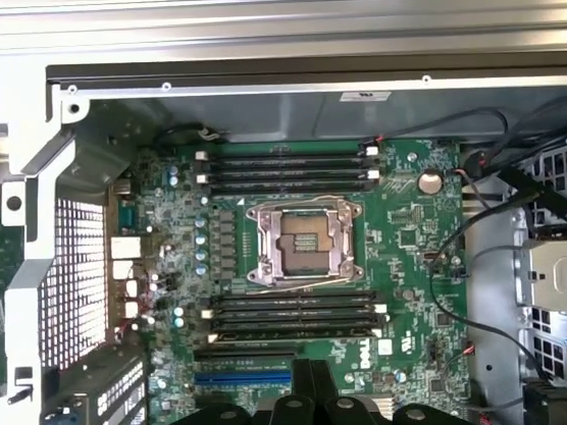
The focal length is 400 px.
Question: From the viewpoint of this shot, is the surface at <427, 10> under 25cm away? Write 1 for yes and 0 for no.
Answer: 0

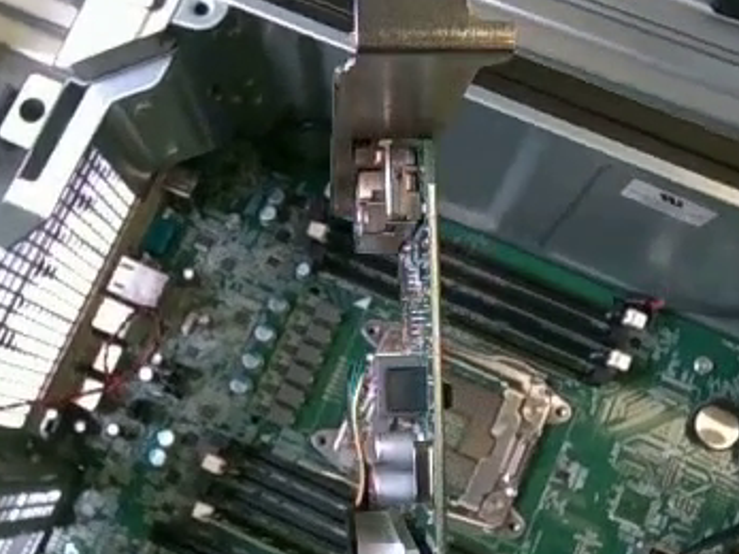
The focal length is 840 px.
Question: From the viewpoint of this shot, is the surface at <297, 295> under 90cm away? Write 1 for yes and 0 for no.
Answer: 1

